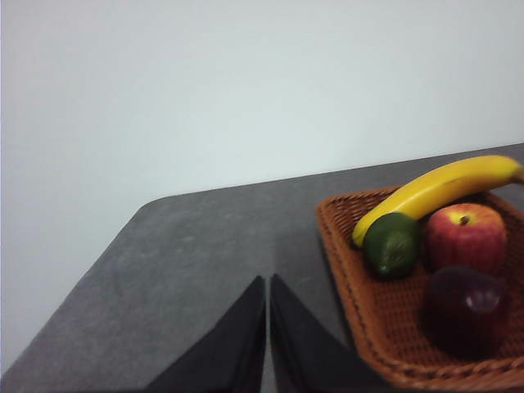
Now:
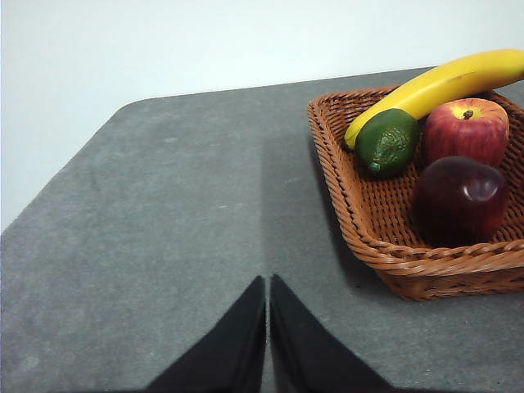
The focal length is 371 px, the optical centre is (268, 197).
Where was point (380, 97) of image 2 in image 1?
[382, 198]
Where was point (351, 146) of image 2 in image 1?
[359, 244]
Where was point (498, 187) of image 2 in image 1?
[499, 298]
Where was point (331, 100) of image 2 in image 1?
[336, 201]
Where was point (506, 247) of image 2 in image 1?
[513, 364]
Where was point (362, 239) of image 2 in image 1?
[376, 356]
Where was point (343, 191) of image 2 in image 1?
[354, 302]
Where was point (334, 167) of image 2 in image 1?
[344, 275]
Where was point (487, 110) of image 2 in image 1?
[482, 216]
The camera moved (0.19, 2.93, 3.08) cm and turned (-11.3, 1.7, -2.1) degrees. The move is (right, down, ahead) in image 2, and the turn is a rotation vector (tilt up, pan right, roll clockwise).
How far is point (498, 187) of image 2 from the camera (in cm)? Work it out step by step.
In image 1: (499, 298)
Lens distortion: small
Corrected for the turn = (499, 298) rotated by (11.3, -1.7, 2.1) degrees = (474, 229)
Parallax in y = 229 - 187 = 42 px
Pixels from centre = 229 - 197 = 32 px
Depth = (focal length * move down - pixels from centre * move ahead) / parallax = (371 * 2.93 - 32 * 3.08) / 42 = (1087.03 - 98.56) / 42 = 988.47 / 42 = 23.5 cm
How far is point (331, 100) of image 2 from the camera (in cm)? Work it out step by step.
In image 1: (336, 201)
Lens distortion: small
Corrected for the turn = (336, 201) rotated by (11.3, -1.7, 2.1) degrees = (327, 130)
Parallax in y = 130 - 100 = 30 px
Pixels from centre = 130 - 197 = -67 px
Depth = (focal length * move down - pixels from centre * move ahead) / parallax = (371 * 2.93 - (-67) * 3.08) / 30 = (1087.03 - (-206.36)) / 30 = 1293.39 / 30 = 43.1 cm
